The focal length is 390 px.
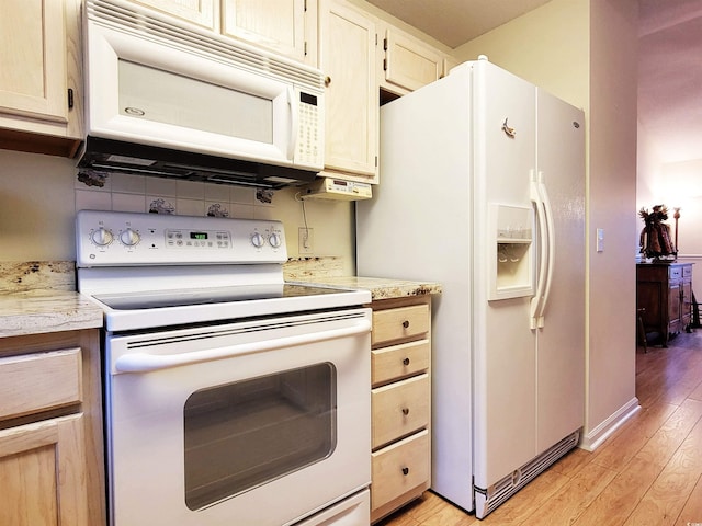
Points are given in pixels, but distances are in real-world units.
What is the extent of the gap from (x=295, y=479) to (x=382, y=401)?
0.41 metres

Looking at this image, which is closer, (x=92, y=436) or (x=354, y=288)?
(x=92, y=436)

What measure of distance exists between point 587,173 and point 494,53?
928 mm

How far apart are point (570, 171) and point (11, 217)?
2.24 meters

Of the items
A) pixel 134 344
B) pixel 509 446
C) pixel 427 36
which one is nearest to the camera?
pixel 134 344

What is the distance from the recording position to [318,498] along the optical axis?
46.5 inches

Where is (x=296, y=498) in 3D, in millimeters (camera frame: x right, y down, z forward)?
(-156, 677, 1129)

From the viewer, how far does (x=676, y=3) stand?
2355 mm

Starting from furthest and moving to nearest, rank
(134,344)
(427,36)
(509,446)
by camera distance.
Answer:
(427,36) > (509,446) > (134,344)

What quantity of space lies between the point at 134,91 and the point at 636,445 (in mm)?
2702

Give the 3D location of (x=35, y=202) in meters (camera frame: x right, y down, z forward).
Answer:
(-1.02, -0.20, 1.27)

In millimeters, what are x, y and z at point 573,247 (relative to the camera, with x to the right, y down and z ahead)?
(1077, -77, 1901)

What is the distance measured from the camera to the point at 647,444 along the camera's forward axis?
6.70 ft

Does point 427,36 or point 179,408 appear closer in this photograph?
point 179,408

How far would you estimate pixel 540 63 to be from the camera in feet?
6.98

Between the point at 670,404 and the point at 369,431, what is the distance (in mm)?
2409

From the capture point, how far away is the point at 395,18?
223 cm

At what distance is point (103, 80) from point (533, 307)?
169 cm

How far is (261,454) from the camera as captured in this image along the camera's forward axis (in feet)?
3.60

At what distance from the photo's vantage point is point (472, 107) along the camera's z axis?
148 cm

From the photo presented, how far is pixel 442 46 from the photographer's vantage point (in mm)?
2523

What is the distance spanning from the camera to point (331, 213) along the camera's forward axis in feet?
6.56
